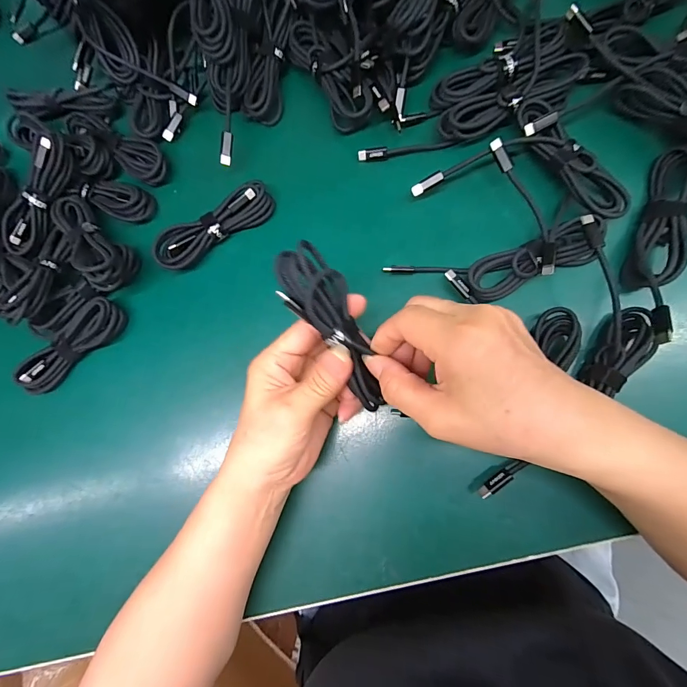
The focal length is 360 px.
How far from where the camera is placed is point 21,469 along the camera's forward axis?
0.57m

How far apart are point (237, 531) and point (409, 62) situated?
1.260 ft

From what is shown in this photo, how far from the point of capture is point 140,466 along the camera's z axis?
70.1 centimetres

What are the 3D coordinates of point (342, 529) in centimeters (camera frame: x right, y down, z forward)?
(-0.1, 14.8, 29.1)

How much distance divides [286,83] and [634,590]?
64.8cm

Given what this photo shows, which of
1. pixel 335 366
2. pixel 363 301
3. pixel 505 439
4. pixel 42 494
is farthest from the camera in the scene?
pixel 42 494

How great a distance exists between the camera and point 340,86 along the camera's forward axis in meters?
0.32

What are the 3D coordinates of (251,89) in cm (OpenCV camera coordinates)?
(-8.3, -23.2, 33.2)

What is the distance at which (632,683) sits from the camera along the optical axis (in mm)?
189

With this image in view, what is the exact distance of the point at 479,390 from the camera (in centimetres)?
17.2

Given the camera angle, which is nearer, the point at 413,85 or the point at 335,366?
the point at 335,366

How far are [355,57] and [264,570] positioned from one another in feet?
1.39

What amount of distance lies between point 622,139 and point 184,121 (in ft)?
1.28

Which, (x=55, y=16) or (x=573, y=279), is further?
(x=55, y=16)

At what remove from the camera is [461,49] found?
1.084ft

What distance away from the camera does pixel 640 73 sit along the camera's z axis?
27.6 centimetres

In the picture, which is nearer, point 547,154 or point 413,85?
point 547,154

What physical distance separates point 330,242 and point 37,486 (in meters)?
0.62

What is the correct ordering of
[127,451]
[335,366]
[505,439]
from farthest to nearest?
[127,451], [335,366], [505,439]

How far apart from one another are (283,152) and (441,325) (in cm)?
27.8

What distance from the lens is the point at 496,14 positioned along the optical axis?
0.31 m

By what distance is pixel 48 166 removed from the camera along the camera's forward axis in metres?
0.33

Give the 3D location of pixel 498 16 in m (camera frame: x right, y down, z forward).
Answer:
(0.133, -0.282, 0.314)
